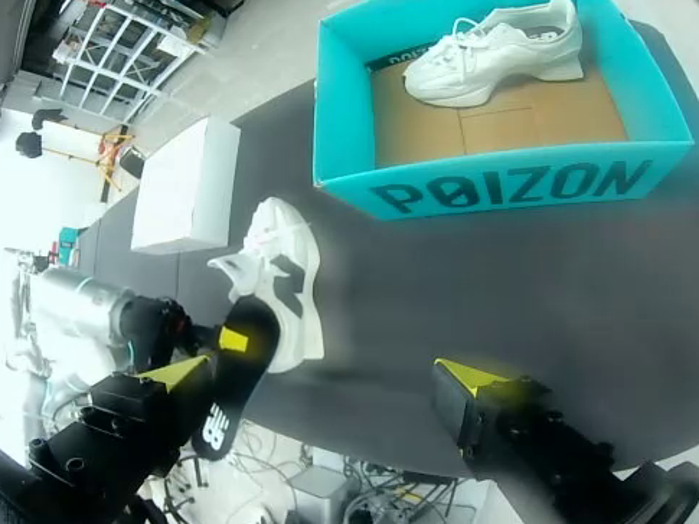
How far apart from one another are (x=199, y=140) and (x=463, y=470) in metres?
0.787

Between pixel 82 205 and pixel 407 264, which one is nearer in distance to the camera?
pixel 407 264

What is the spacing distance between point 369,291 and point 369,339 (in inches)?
2.74

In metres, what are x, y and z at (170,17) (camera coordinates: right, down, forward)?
(-1.847, -2.624, 2.026)

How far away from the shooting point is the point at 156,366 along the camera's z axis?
1.080ft

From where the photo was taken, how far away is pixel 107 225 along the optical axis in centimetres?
124.6

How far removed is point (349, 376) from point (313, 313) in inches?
4.53

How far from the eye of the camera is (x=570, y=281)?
0.301m

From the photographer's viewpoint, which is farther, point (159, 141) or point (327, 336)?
point (159, 141)

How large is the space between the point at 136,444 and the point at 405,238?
396 mm

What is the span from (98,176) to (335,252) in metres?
4.954

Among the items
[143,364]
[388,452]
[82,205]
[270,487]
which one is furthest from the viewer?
[82,205]

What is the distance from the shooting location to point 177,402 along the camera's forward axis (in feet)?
0.279

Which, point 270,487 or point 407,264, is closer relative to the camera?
point 407,264

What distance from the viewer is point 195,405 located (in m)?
0.099

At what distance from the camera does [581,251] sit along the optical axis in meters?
0.295

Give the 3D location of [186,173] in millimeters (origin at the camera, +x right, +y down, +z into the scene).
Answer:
(-356, -195, 582)

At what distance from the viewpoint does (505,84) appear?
0.349 meters

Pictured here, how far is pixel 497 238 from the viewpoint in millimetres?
355

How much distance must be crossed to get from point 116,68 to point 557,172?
15.821 feet

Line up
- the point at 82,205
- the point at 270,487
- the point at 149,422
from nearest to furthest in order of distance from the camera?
the point at 149,422 < the point at 270,487 < the point at 82,205

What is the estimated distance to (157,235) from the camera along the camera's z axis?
62.5 centimetres

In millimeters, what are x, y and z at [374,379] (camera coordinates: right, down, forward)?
(38, 172, 423)
